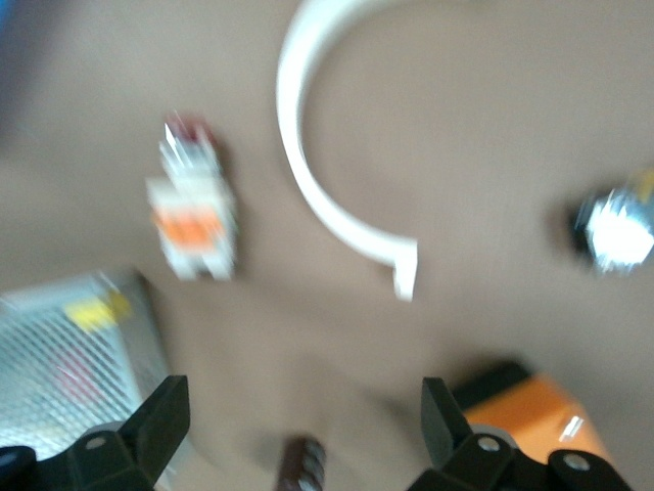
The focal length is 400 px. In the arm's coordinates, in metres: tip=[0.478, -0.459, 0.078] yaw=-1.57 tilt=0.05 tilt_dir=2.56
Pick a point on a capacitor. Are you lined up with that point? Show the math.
Capacitor: pixel (304, 465)
Where the gripper would land: (317, 333)
Gap right in the image ≈ -0.007 m
Gap up in the image ≈ -0.068 m
Image right, in the arm's axes = (cos(yaw), sin(yaw)) = (cos(-1.57), sin(-1.57)) = (0.001, -1.000)
Image up, in the arm's axes = (-sin(yaw), cos(yaw)) = (1.000, 0.001)
Move = gap right × image right + gap up × image up = -0.007 × (0.001, -1.000) + (-0.068) × (1.000, 0.001) = (-0.068, 0.007) m
Target = tip + move = (0.478, -0.459) + (-0.068, 0.007) = (0.410, -0.452) m
Length of the move = √((-0.068)² + 0.007²) = 0.068 m
Lined up (within 0.02 m)? 0.068 ≥ 0.02, so no
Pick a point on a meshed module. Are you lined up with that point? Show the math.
Meshed module: pixel (72, 358)
Where the gripper would land: (317, 333)
Gap right in the image ≈ -0.133 m
Gap up in the image ≈ -0.002 m
Image right, in the arm's axes = (cos(yaw), sin(yaw)) = (cos(-1.57), sin(-1.57)) = (0.001, -1.000)
Image up, in the arm's axes = (-sin(yaw), cos(yaw)) = (1.000, 0.001)
Move = gap right × image right + gap up × image up = -0.133 × (0.001, -1.000) + (-0.002) × (1.000, 0.001) = (-0.002, 0.133) m
Target = tip + move = (0.478, -0.459) + (-0.002, 0.133) = (0.476, -0.326) m
Length of the move = √((-0.002)² + 0.133²) = 0.133 m
Lined up (within 0.02 m)? 0.133 ≥ 0.02, so no
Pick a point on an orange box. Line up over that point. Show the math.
Orange box: pixel (531, 419)
Where the gripper would land: (317, 333)
Gap right in the image ≈ 0.105 m
Gap up in the image ≈ -0.022 m
Image right, in the arm's axes = (cos(yaw), sin(yaw)) = (cos(-1.57), sin(-1.57)) = (0.001, -1.000)
Image up, in the arm's axes = (-sin(yaw), cos(yaw)) = (1.000, 0.001)
Move = gap right × image right + gap up × image up = 0.105 × (0.001, -1.000) + (-0.022) × (1.000, 0.001) = (-0.022, -0.105) m
Target = tip + move = (0.478, -0.459) + (-0.022, -0.105) = (0.456, -0.564) m
Length of the move = √((-0.022)² + (-0.105)²) = 0.107 m
Lined up before moving (within 0.02 m)? 0.107 ≥ 0.02, so no
